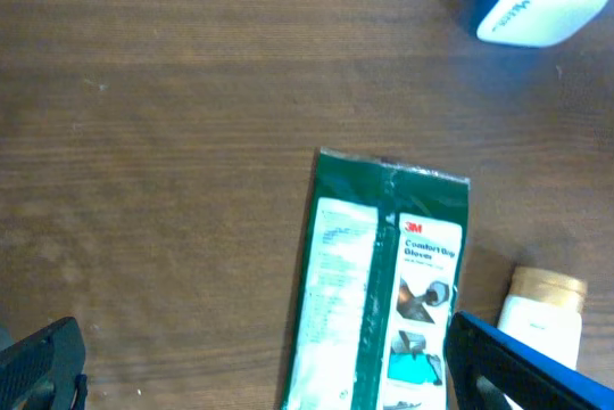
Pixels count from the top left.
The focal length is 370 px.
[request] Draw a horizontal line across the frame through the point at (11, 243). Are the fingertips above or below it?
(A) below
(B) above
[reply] (A)
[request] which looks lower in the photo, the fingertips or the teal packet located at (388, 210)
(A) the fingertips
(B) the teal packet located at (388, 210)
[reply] (A)
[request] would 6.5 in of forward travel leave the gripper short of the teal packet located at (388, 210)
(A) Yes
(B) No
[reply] (A)
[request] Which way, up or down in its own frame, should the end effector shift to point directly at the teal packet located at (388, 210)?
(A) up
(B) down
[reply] (B)
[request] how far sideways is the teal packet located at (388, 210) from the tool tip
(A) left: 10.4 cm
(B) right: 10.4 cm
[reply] (B)
